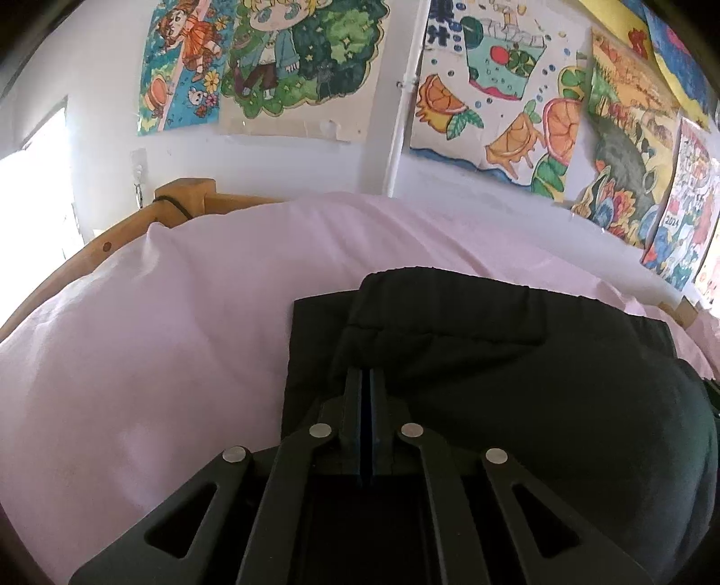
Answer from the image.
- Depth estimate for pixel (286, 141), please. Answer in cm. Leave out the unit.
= 36
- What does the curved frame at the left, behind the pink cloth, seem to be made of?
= It seems to be made of wood.
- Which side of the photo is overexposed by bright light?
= The left side
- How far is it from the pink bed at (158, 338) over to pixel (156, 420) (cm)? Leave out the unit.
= 5
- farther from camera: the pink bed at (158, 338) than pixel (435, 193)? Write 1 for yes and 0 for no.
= 0
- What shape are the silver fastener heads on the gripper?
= The silver fastener heads are round.
